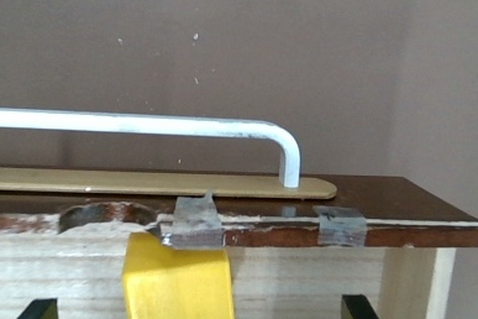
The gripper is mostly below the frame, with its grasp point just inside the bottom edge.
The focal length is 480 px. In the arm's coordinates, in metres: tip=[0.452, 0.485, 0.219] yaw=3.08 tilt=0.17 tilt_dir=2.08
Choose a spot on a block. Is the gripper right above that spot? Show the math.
Block: pixel (179, 314)
Going straight down, the gripper lands at: (198, 256)
Offset right in the picture ≈ -0.009 m
Offset up in the picture ≈ -0.037 m
Picture right, in the arm's axes = (cos(yaw), sin(yaw)) = (cos(3.08), sin(3.08)) = (-0.998, 0.062)
Picture up, in the arm's axes = (-sin(yaw), cos(yaw)) = (-0.062, -0.998)
Move = offset right * picture right + offset up * picture up = -0.009 * (-0.998, 0.062) + (-0.037) * (-0.062, -0.998) = (0.011, 0.036) m
Target = tip + move = (0.452, 0.485) + (0.011, 0.036) = (0.463, 0.521) m
Distance to move = sqrt(0.011^2 + 0.036^2) = 0.038 m
Lined up (within 0.02 m)? 0.038 >= 0.02, so no
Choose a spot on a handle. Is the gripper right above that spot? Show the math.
Handle: pixel (116, 124)
Going straight down, the gripper lands at: (198, 256)
Offset right in the picture ≈ -0.034 m
Offset up in the picture ≈ 0.048 m
Picture right, in the arm's axes = (cos(yaw), sin(yaw)) = (cos(3.08), sin(3.08)) = (-0.998, 0.062)
Picture up, in the arm's axes = (-sin(yaw), cos(yaw)) = (-0.062, -0.998)
Move = offset right * picture right + offset up * picture up = -0.034 * (-0.998, 0.062) + 0.048 * (-0.062, -0.998) = (0.031, -0.050) m
Target = tip + move = (0.452, 0.485) + (0.031, -0.050) = (0.483, 0.435) m
Distance to move = sqrt(0.031^2 + (-0.050)^2) = 0.059 m
Lined up (within 0.02 m)? 0.059 >= 0.02, so no
